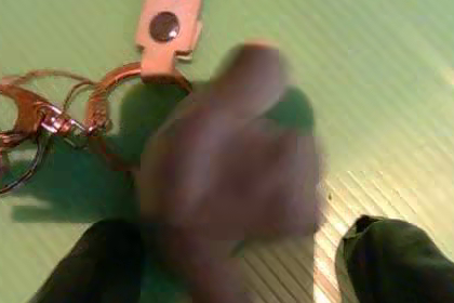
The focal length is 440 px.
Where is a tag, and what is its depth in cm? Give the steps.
Pixel: (170, 27)
Edge pixels: (143, 7), (198, 15)
Span in the image = sqrt((198 - 143)**2 + (15 - 7)**2) = 56 px
Actual span ~ 1.5 cm
Depth = focal length * actual span / span in the image = 440 * 1.5 / 56 = 11.8 cm
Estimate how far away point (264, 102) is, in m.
0.100
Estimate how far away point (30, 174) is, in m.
0.113
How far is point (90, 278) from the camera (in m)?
0.084
